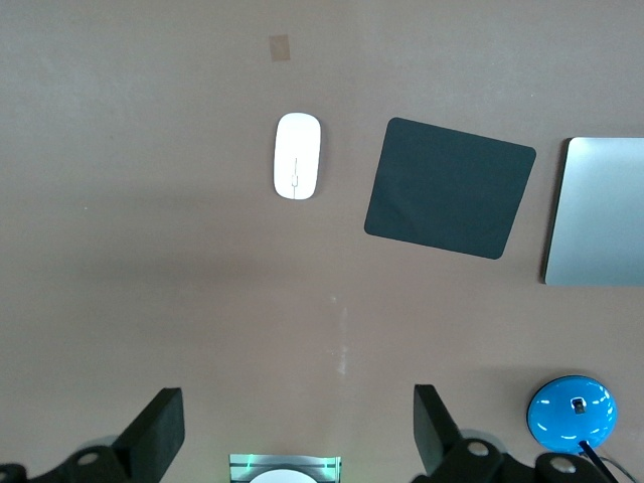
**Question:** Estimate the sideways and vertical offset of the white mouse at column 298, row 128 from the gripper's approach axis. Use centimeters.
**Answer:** It's 2.5 centimeters to the left and 18.5 centimeters up in the gripper's frame.

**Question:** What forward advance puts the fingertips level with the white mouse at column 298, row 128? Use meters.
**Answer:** Roughly 0.362 meters.

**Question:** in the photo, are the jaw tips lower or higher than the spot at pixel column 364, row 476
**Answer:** The jaw tips are higher in the photo.

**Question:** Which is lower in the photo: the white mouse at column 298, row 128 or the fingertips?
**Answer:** In the photo, the fingertips appear lower than the white mouse at column 298, row 128.

